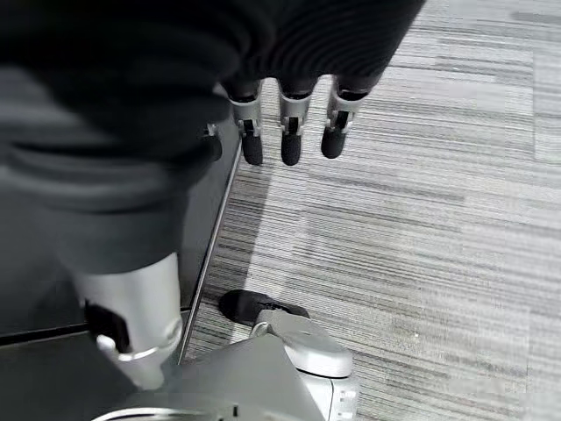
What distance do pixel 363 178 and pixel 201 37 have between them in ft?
1.994

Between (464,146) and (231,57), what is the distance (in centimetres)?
69.9

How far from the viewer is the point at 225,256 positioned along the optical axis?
0.617 meters

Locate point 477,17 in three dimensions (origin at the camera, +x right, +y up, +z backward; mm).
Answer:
(511, 501, -665)

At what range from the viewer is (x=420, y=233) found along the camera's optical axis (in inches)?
22.27

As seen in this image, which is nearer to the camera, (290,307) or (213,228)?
(213,228)

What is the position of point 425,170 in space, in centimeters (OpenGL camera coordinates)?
(33.9, 11.4, -59.6)

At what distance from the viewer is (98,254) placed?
0.211 feet

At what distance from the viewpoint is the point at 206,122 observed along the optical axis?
0.212ft

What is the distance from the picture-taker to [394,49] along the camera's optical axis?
0.281 ft

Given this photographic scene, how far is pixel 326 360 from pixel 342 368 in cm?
1.8

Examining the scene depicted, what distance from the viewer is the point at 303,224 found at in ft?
1.991

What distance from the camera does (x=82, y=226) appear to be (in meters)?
0.059

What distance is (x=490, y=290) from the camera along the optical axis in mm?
522

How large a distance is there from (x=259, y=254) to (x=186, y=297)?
0.261 m

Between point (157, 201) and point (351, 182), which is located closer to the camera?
point (157, 201)

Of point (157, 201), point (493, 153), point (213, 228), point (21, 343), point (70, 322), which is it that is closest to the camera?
point (157, 201)

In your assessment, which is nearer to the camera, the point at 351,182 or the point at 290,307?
the point at 290,307

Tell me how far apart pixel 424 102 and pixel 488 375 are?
568mm

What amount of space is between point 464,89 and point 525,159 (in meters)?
0.199

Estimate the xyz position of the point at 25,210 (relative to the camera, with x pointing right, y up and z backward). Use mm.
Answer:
(-126, 7, -144)

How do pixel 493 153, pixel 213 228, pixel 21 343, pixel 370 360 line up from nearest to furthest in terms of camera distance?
pixel 21 343 → pixel 213 228 → pixel 370 360 → pixel 493 153

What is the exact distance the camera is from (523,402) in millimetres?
473
